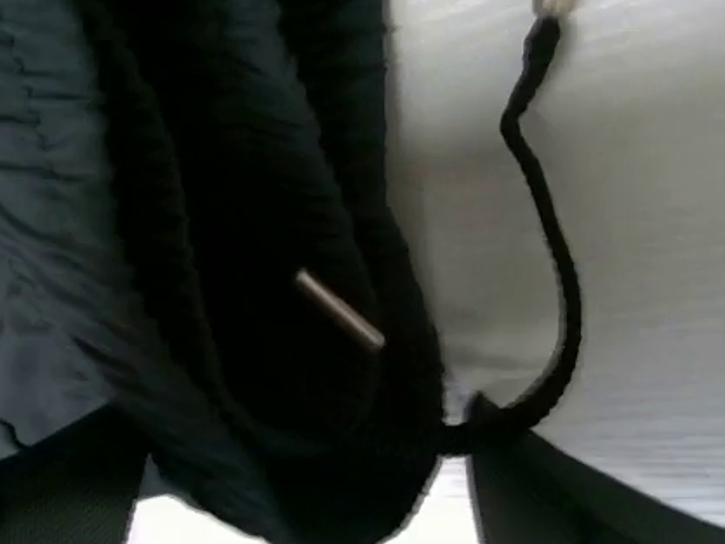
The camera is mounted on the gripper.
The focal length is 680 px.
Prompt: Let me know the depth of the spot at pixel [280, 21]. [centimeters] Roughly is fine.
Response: about 10 cm

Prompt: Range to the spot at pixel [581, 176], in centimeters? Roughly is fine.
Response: about 11 cm

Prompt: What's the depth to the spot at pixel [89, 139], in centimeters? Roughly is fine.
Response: about 9 cm

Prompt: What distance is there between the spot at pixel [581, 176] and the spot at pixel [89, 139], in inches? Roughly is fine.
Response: about 3 in

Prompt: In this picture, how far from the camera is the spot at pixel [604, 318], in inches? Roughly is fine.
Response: about 5 in

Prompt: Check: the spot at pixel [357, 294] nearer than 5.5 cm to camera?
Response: no

